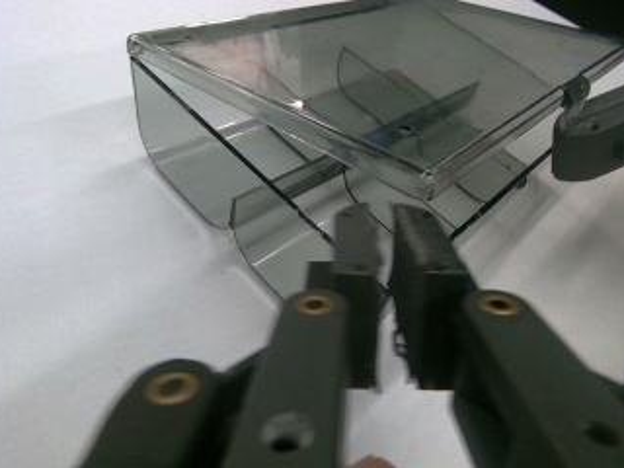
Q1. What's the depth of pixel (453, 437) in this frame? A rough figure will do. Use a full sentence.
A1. Seen from the camera, pixel (453, 437) lies at a depth of 135 millimeters.

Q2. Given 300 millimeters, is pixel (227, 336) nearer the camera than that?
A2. yes

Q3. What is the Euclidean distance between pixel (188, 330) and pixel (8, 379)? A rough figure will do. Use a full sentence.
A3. The direct distance between pixel (188, 330) and pixel (8, 379) works out to 48 millimeters.

